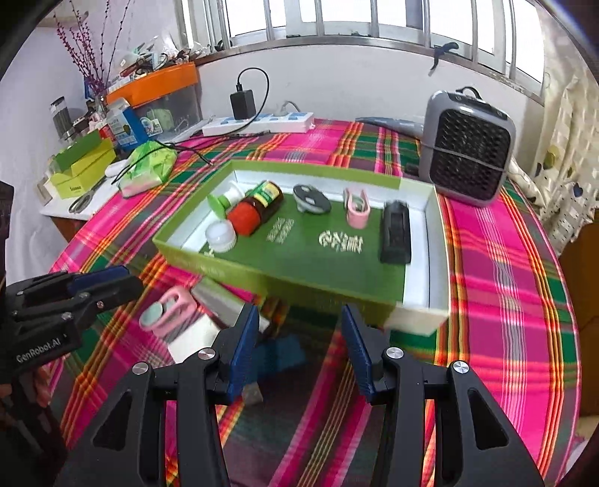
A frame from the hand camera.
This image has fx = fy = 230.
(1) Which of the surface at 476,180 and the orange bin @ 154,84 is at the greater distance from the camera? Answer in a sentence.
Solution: Measured from the camera, the farther of the surface at 476,180 and the orange bin @ 154,84 is the orange bin @ 154,84.
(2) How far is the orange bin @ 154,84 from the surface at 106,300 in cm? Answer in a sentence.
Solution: The distance separating the orange bin @ 154,84 and the surface at 106,300 is roughly 59.3 cm.
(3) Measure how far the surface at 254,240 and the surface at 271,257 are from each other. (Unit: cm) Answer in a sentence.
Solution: Going straight from the surface at 254,240 to the surface at 271,257 covers 2.8 cm.
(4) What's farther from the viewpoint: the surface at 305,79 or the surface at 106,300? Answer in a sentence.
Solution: Between the surface at 106,300 and the surface at 305,79, the one that lies farther from the camera is the surface at 305,79.
